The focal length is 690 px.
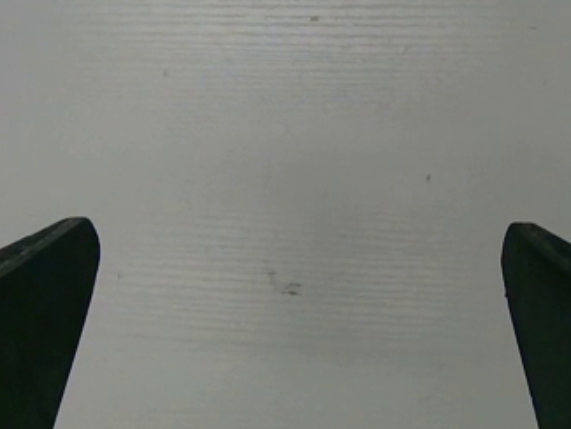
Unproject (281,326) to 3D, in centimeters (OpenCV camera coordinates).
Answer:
(-0.1, 5.4, 34.3)

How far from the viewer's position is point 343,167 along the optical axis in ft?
1.07

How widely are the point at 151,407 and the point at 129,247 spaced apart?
8.1 cm

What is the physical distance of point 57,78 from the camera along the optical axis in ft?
1.08

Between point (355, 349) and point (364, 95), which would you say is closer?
point (364, 95)

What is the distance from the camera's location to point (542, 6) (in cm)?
30.8

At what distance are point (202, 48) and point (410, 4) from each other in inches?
3.92

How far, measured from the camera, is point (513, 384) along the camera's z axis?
0.34m

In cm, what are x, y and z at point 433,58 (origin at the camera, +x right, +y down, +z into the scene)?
(7.0, -7.3, 31.6)

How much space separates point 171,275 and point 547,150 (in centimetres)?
19.1

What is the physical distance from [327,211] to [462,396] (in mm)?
114

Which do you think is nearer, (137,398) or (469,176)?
(469,176)

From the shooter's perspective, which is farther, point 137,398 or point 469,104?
point 137,398

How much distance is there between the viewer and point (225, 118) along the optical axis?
327 millimetres

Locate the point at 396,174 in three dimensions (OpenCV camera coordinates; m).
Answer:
(0.053, -0.019, 0.327)

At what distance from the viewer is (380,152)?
12.80 inches

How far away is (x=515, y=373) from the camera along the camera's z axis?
340mm

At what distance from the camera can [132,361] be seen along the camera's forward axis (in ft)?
1.15

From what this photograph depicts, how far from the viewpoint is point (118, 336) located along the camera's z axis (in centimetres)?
34.9

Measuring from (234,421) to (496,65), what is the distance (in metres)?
0.22

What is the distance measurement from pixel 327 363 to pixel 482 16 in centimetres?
18.3
